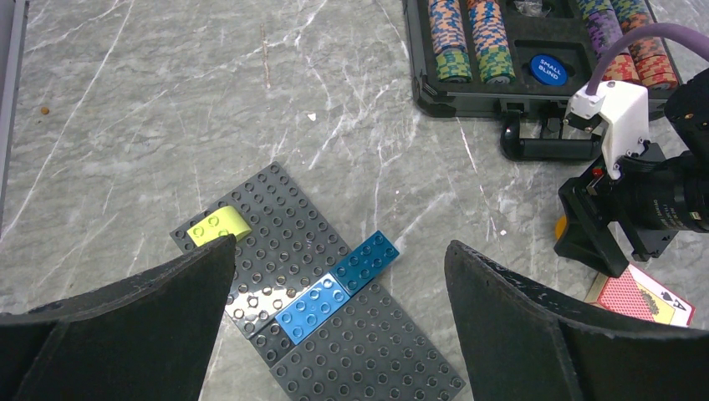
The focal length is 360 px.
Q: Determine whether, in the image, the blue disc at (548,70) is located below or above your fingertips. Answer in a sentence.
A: In the image, the blue disc at (548,70) is above the fingertips.
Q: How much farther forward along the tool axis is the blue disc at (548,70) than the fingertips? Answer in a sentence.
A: Along the tool axis, the blue disc at (548,70) sits beyond the tool tip by 12.9 in.
